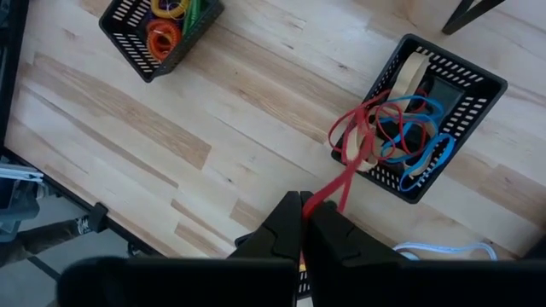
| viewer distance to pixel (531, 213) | 333 millimeters. |
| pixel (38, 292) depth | 1911 millimeters. |
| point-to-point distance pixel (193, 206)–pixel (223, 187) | 69 millimeters. |
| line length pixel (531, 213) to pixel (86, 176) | 684 millimeters. |
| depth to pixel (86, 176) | 510 millimeters. |
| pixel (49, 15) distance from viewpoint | 464 millimeters. |
